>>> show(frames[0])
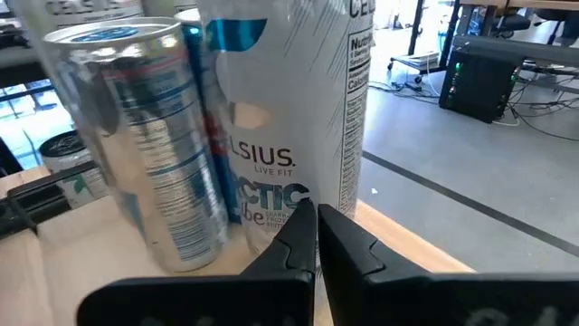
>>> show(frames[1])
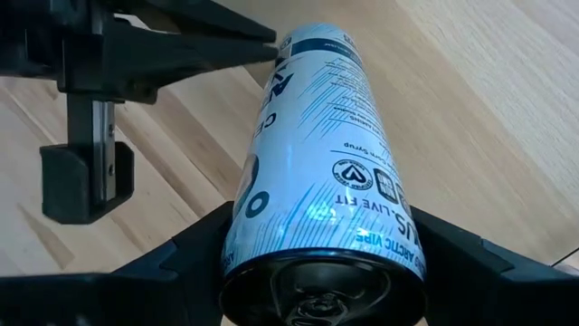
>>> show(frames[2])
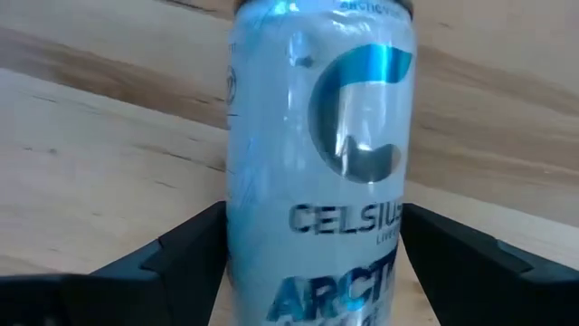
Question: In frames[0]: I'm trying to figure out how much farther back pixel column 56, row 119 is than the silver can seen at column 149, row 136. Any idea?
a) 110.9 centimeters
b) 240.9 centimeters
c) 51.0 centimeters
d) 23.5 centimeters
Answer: b) 240.9 centimeters

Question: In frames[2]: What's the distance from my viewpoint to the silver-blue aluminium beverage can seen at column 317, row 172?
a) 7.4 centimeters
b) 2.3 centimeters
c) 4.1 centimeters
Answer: a) 7.4 centimeters

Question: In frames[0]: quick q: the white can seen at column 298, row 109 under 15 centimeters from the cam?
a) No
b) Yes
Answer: b) Yes

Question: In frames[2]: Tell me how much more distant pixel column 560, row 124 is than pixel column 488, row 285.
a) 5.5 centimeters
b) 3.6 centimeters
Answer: a) 5.5 centimeters

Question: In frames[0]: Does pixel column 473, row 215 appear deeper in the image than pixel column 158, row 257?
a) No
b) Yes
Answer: b) Yes

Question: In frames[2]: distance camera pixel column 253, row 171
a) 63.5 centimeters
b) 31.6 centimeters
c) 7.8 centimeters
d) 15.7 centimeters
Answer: c) 7.8 centimeters

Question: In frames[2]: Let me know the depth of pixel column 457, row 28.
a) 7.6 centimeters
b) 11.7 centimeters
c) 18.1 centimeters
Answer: b) 11.7 centimeters

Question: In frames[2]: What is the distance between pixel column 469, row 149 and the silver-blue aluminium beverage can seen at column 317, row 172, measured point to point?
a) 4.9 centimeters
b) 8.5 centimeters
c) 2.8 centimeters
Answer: b) 8.5 centimeters

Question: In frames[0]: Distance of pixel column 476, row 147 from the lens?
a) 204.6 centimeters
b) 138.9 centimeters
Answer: a) 204.6 centimeters

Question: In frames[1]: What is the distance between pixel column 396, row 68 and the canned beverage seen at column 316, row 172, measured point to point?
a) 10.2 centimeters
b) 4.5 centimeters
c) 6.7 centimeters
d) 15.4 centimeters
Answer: d) 15.4 centimeters

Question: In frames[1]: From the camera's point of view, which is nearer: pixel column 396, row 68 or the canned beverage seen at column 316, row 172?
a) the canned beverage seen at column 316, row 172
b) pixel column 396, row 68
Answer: a) the canned beverage seen at column 316, row 172

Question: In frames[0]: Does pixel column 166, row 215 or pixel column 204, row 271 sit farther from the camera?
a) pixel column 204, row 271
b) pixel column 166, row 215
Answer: a) pixel column 204, row 271

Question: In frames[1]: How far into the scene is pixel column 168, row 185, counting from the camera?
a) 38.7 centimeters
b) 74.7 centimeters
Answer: a) 38.7 centimeters

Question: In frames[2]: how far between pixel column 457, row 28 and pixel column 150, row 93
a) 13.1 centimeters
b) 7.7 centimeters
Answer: a) 13.1 centimeters

